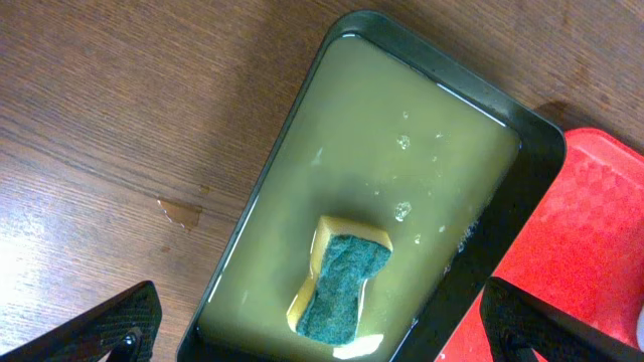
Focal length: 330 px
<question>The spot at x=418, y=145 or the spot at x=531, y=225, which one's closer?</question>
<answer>spot at x=418, y=145</answer>
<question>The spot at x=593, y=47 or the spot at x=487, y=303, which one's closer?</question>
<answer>spot at x=487, y=303</answer>
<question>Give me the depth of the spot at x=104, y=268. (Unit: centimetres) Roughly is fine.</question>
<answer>24</answer>
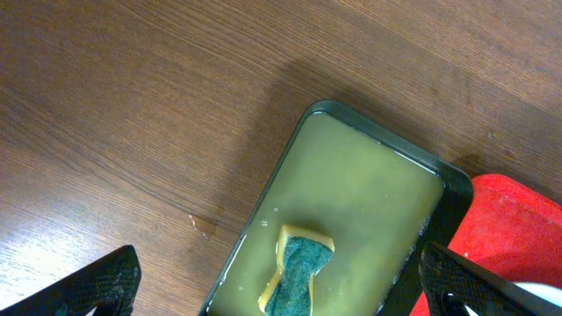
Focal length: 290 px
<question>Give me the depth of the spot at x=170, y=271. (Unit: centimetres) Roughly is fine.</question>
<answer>31</answer>
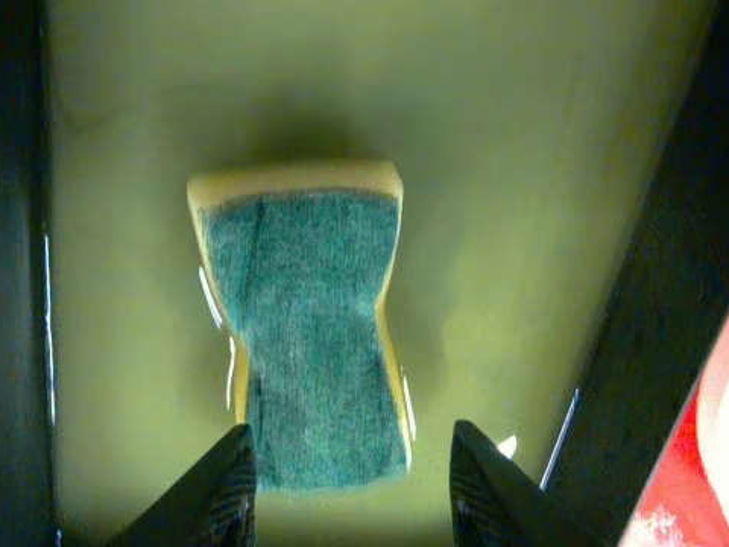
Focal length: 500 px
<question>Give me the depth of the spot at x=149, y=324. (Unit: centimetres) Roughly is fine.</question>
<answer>15</answer>
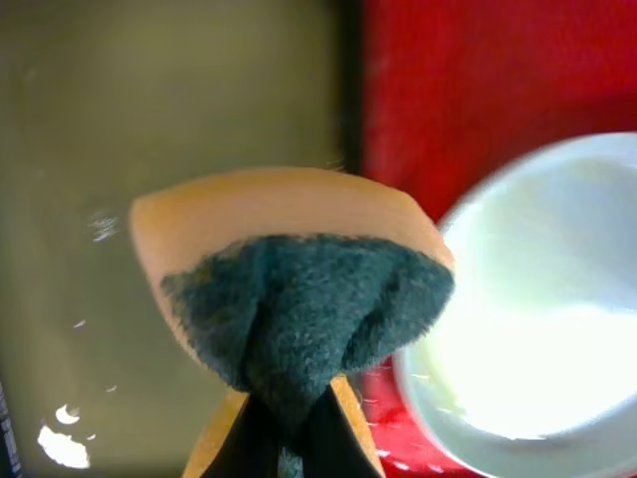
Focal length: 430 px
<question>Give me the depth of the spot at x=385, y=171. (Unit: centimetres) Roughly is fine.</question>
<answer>21</answer>
